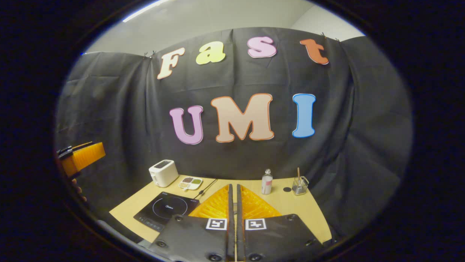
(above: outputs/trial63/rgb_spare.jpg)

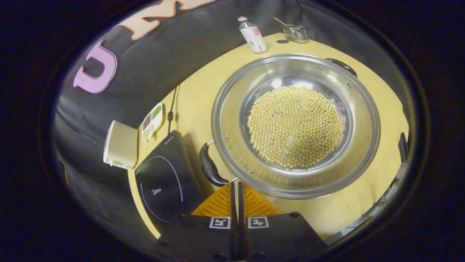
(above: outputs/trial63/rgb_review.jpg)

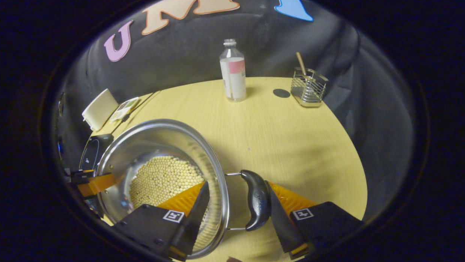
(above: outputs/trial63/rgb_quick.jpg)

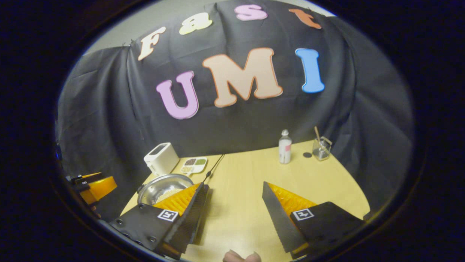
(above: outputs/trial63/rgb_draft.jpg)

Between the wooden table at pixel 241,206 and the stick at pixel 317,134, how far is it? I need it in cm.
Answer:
55.5
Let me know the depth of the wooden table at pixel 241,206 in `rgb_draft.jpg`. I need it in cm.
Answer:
37.1
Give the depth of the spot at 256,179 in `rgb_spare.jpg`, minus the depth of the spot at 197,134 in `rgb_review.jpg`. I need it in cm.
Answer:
47.9
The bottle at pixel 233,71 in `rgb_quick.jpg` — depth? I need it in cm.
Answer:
24.4
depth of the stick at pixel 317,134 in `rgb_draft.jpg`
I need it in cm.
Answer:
53.4
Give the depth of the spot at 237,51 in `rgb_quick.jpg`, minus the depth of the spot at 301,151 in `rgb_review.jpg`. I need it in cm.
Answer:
4.4
